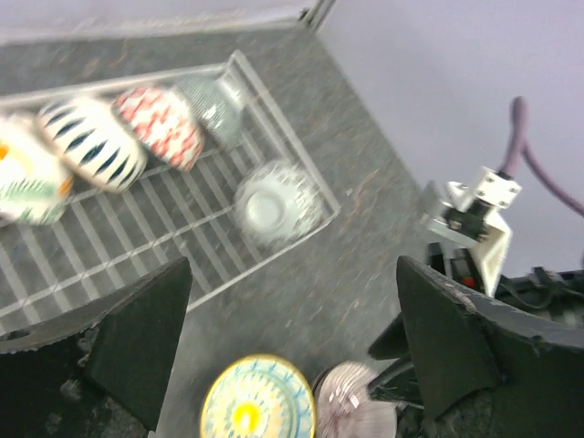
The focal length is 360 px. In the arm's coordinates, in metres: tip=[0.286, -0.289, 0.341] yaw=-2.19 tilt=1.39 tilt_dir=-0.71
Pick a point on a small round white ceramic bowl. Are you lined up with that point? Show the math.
Small round white ceramic bowl: pixel (278, 209)
Spot straight below the gripper: (170, 355)
Gap right in the picture ≈ 0.080 m
Gap up in the picture ≈ 0.151 m
Picture right, in the arm's axes = (cos(yaw), sin(yaw)) = (cos(-2.19), sin(-2.19)) = (-0.580, -0.814)
Picture up, in the arm's axes = (-sin(yaw), cos(yaw)) = (0.814, -0.580)
Move = gap right · picture right + gap up · picture up = 0.080 · (-0.580, -0.814) + 0.151 · (0.814, -0.580) = (0.077, -0.153) m
Goal = tip + move = (0.286, -0.289) + (0.077, -0.153) = (0.363, -0.442) m
Length of the move = √(0.077² + (-0.153)²) = 0.171 m
Lined up (within 0.02 m)? 0.171 ≥ 0.02, so no
